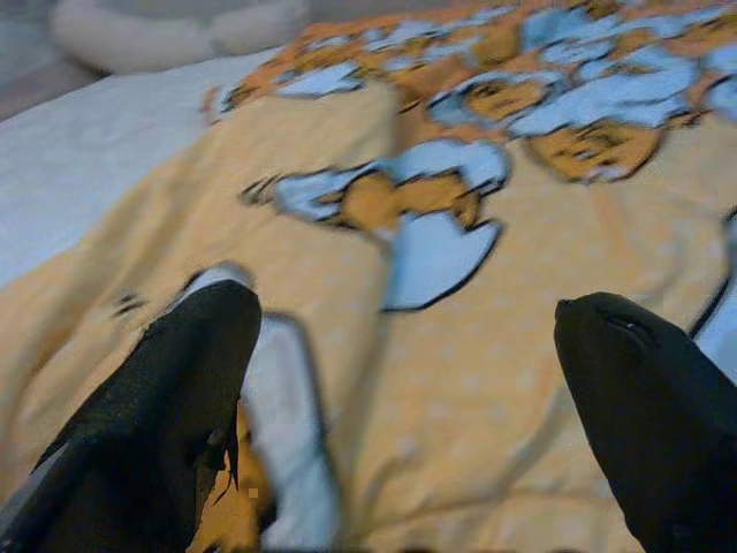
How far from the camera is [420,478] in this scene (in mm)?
241

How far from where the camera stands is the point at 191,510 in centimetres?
7.1

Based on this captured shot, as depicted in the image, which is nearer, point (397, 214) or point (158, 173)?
point (397, 214)

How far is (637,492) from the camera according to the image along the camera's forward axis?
7.5cm

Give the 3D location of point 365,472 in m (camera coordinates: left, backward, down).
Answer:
(0.004, -0.247, 0.103)

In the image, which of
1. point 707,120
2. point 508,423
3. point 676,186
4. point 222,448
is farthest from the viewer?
point 707,120

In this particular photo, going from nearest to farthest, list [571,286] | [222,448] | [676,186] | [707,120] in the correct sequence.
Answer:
1. [222,448]
2. [571,286]
3. [676,186]
4. [707,120]

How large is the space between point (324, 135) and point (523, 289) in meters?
0.259

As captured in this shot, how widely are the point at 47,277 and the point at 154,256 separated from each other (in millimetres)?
91

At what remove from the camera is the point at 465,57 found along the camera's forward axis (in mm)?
710

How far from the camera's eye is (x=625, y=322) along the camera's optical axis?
0.256 ft

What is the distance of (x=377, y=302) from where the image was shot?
1.038ft

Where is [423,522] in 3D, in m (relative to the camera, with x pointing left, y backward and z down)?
(-0.025, -0.234, 0.123)

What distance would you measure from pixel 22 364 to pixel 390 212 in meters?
0.305

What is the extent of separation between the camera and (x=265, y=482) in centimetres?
23.6

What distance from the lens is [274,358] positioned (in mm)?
285

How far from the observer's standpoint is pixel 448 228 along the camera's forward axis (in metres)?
0.383

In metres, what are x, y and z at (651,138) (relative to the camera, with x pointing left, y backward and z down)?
(-0.255, -0.427, -0.126)

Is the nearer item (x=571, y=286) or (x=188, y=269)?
(x=571, y=286)

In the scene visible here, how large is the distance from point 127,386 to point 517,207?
0.361m

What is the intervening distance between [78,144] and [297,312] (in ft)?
2.699

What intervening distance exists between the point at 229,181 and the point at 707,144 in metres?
0.429

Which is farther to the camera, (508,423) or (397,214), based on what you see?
(397,214)
